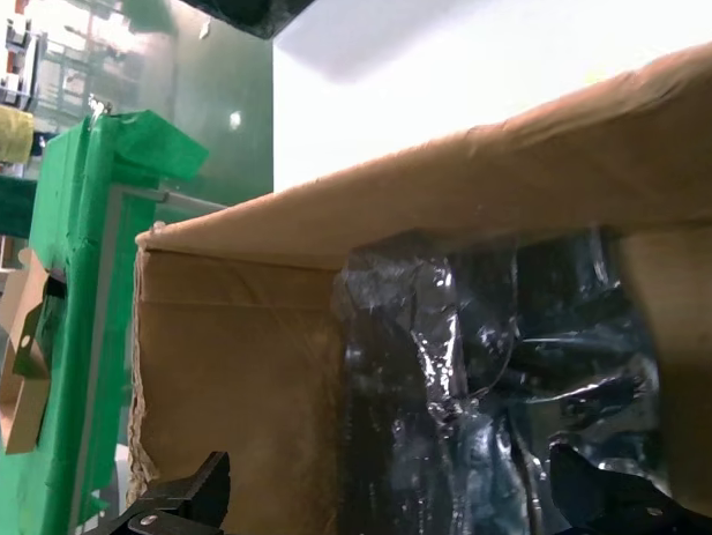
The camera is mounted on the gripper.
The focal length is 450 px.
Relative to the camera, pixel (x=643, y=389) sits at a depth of 0.192 m.
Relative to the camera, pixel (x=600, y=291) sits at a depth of 0.199 m.
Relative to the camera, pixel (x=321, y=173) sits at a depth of 0.397 m.
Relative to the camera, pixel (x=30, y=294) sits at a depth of 0.918 m.
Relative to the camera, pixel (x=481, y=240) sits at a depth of 0.216 m.
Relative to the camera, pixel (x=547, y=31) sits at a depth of 0.264 m.
